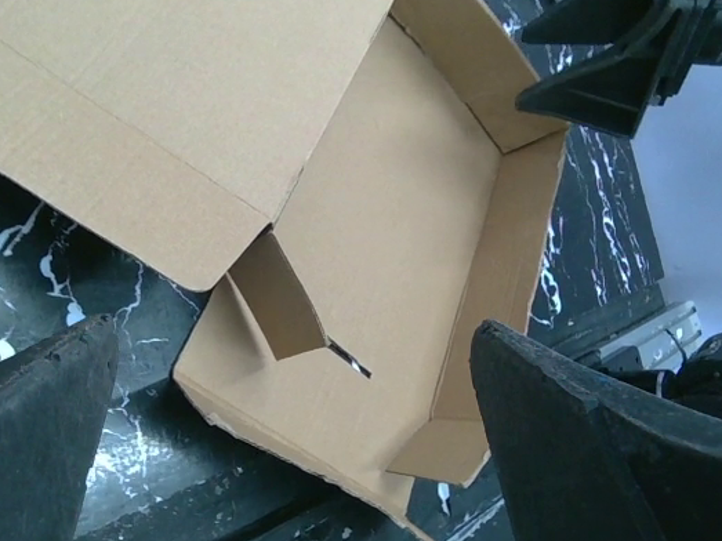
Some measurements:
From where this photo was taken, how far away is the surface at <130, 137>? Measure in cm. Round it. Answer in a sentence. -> That's 24 cm.
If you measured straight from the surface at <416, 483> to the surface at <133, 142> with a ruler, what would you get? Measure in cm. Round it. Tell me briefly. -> Straight line: 28 cm.
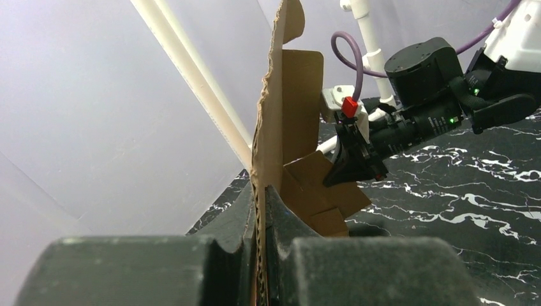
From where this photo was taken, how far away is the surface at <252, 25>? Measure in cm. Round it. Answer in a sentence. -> That's 88 cm.
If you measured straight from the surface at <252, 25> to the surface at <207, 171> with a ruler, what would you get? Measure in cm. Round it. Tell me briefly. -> Straight line: 49 cm.
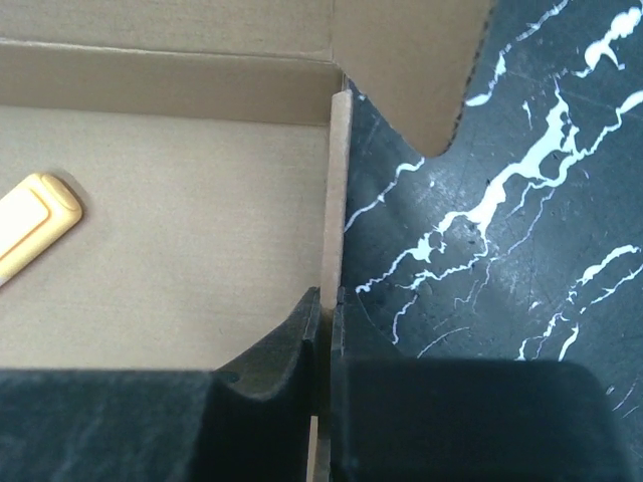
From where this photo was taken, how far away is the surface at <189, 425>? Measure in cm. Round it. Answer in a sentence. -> That's 3 cm.
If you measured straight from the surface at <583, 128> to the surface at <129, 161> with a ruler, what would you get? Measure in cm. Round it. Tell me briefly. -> Straight line: 19 cm.
